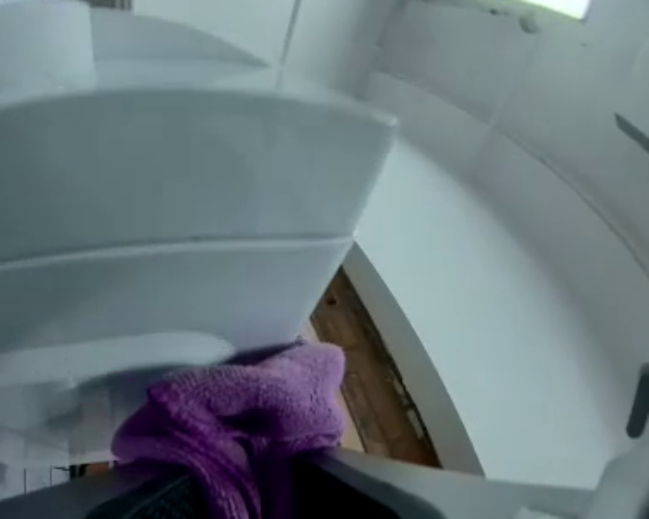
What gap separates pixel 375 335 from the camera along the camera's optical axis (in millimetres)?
690

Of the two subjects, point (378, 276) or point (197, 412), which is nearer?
point (197, 412)

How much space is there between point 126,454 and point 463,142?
258.5 cm

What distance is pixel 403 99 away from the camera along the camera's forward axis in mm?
2582

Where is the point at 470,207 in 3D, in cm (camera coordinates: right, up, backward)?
(85.1, 31.8, -154.1)

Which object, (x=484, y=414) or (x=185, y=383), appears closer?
(x=185, y=383)

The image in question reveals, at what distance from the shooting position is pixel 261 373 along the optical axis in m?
0.078

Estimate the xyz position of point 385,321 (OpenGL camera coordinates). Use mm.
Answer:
(150, -144, -629)

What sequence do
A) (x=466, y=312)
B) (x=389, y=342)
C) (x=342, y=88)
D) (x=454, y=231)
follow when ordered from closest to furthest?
(x=389, y=342) → (x=466, y=312) → (x=454, y=231) → (x=342, y=88)

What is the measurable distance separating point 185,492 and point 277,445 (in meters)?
0.034

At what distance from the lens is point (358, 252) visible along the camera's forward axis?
2.353 ft

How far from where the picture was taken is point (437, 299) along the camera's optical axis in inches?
26.94

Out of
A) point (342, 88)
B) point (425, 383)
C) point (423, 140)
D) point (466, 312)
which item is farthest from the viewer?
point (342, 88)

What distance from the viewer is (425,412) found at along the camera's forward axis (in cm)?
50.3

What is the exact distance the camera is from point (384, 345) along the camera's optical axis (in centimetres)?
64.8

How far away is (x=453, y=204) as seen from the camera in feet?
4.664

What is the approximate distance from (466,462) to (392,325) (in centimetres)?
32.9

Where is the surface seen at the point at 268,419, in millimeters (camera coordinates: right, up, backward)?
(-16, -52, -73)

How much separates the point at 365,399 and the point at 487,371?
11.98 inches

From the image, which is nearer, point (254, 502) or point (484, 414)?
point (254, 502)

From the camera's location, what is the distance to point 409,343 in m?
0.563

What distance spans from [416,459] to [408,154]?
1.917m

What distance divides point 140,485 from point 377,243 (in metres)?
0.752
